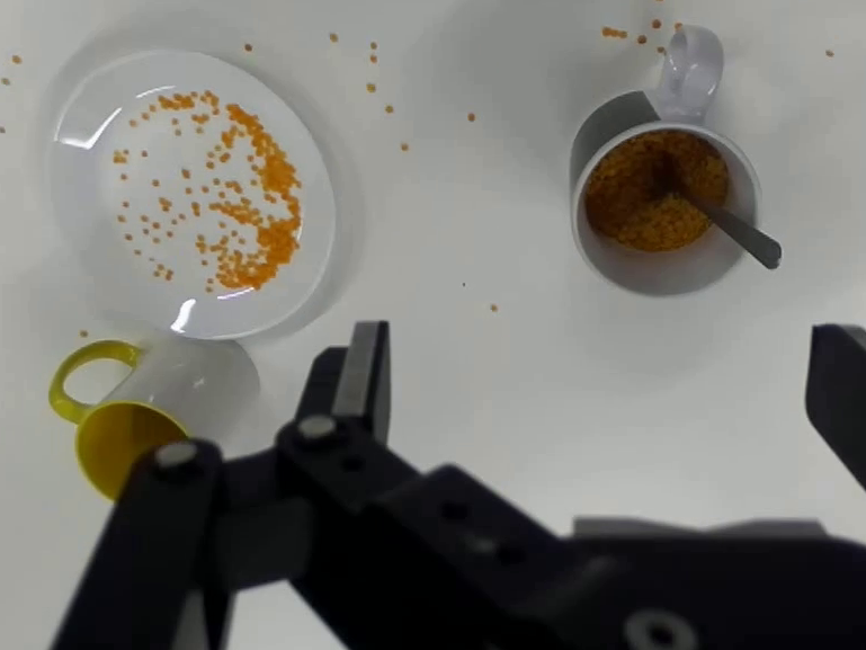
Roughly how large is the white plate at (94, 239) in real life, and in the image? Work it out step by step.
Real span ≈ 18.6 cm
Opposite edges: (132, 53), (254, 335)
Apparent span = √((254 - 132)² + (335 - 53)²) = 307 px
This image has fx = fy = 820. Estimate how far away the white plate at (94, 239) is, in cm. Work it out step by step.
Depth = focal length · real span / apparent span = 820 · 18.6 / 307 = 49.7 cm
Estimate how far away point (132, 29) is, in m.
0.471
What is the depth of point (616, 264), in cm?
45.3
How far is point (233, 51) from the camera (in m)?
0.468
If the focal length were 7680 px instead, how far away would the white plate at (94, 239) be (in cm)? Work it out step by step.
Depth = focal length · real span / apparent span = 7680 · 18.6 / 307 = 465.3 cm
